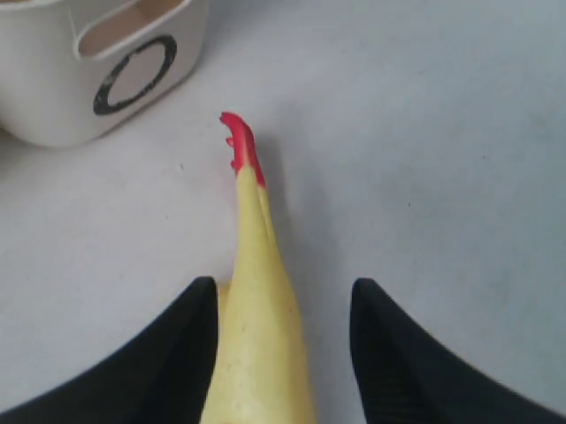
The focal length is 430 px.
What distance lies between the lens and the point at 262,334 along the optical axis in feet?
0.683

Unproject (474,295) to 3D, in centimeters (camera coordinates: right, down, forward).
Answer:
(14.5, 7.8, 33.0)

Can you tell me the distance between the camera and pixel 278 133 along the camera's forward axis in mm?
346

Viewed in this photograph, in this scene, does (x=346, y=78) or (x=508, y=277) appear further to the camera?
(x=346, y=78)

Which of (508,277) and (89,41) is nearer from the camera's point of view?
(89,41)

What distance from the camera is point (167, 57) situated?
0.282m

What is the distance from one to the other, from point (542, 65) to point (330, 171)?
0.273m

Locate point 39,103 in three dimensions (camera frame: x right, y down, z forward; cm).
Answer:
(-12.8, -4.7, 23.2)

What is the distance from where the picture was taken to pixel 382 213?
34.3cm

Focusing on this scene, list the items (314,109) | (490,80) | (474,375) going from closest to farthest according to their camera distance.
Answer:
(474,375), (314,109), (490,80)

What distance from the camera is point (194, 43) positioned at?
298 millimetres

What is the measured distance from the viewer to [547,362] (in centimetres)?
32.0

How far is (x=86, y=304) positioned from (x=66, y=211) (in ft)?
0.203

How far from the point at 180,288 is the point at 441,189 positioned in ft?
0.733

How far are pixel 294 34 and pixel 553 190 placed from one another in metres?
0.266

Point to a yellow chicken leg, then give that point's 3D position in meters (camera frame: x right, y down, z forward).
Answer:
(262, 309), at (-0.010, 0.058, 0.215)

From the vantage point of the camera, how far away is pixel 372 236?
0.333 meters

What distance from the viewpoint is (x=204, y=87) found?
13.55 inches
